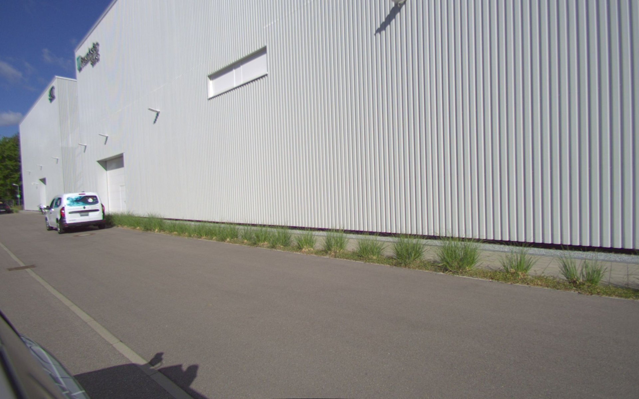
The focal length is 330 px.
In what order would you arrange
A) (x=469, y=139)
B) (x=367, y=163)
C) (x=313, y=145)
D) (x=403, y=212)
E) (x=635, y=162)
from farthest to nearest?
(x=313, y=145) → (x=367, y=163) → (x=403, y=212) → (x=469, y=139) → (x=635, y=162)

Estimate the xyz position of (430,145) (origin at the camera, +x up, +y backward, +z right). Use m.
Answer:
(1.26, -8.06, 2.81)

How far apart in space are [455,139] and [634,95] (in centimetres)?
301

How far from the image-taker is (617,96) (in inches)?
227

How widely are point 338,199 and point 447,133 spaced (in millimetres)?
3649

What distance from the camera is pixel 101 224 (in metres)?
15.6

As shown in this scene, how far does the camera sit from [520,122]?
22.1 ft

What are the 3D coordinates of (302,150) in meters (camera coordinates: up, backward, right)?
(1.54, -11.03, -0.40)

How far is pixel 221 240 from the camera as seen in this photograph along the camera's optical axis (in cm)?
990

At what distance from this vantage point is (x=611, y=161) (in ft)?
19.2

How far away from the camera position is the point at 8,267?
334 inches

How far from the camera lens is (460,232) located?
7.67 meters

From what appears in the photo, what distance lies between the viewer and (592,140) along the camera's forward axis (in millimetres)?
6036

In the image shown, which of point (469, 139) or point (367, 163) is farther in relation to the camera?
point (367, 163)

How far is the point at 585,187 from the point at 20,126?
246 feet

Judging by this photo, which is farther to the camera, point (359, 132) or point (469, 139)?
point (359, 132)

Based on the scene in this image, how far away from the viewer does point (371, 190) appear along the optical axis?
9.29 meters

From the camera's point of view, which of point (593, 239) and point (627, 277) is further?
point (593, 239)

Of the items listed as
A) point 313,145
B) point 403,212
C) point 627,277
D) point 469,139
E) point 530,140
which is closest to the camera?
point 627,277

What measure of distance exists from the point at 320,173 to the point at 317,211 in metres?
1.20

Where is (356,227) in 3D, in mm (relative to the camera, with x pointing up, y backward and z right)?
(-836, -9645, 1229)

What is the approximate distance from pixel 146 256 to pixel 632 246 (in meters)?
10.6

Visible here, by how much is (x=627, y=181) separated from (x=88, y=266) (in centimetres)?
1126
